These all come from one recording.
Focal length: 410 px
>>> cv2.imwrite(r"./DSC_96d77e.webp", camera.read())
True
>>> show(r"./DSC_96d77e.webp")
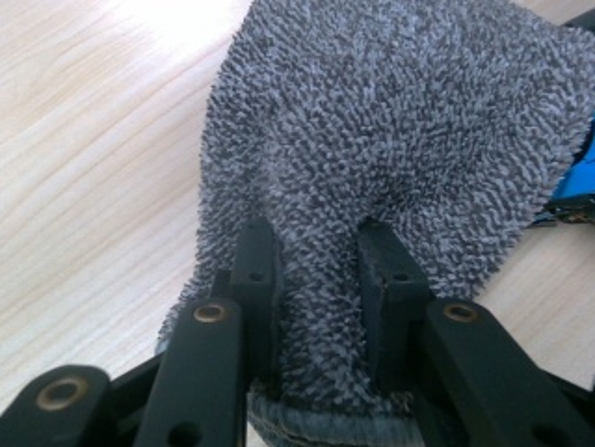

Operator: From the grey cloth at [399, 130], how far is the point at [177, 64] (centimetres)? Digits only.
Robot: 13.7
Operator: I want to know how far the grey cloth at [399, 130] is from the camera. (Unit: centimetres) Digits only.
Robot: 9.9
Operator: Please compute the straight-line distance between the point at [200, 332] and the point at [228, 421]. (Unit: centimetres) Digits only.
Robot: 1.9
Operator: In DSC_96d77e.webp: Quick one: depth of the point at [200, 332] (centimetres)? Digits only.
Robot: 6.5
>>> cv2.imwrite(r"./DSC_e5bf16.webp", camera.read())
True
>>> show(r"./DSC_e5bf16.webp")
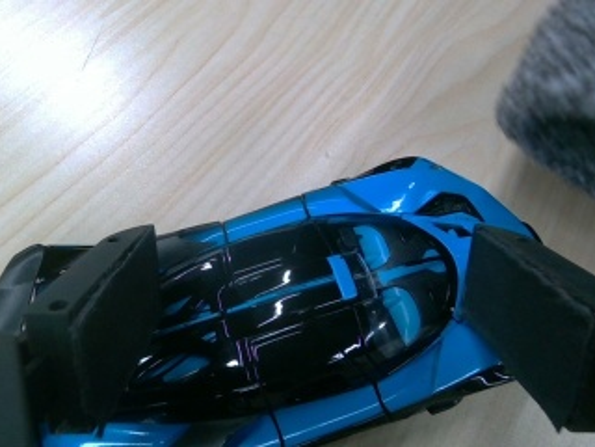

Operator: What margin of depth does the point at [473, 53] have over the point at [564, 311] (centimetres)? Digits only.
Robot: 11.6
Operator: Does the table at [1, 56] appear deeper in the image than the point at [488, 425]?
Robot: yes
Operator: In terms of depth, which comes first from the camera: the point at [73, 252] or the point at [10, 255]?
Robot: point at [73, 252]
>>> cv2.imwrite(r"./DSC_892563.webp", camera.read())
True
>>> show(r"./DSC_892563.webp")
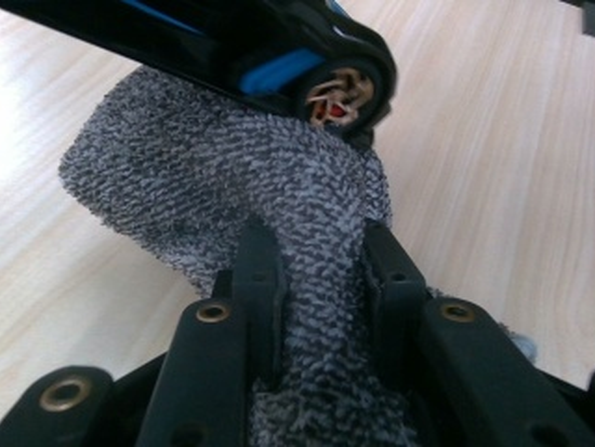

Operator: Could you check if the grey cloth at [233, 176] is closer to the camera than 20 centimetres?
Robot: yes
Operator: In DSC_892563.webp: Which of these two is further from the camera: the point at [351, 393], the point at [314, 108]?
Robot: point at [314, 108]
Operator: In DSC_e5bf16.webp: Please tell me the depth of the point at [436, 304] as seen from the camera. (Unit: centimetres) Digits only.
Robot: 9.7
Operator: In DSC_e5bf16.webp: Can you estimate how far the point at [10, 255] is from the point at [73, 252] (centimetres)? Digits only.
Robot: 7.1
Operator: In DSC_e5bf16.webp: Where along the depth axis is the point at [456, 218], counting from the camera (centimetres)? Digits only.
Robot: 11.0
